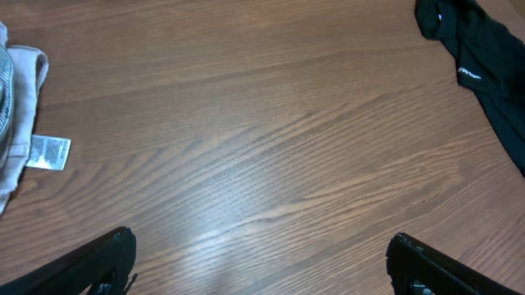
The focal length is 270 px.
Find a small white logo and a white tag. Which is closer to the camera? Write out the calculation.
Small white logo: at (462, 70), depth ≈ 55.8 cm
White tag: at (50, 147), depth ≈ 30.0 cm
Comparison: 30.0 < 55.8
Closer: white tag
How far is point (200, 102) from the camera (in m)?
0.38
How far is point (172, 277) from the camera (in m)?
0.29
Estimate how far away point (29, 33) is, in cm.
34.7
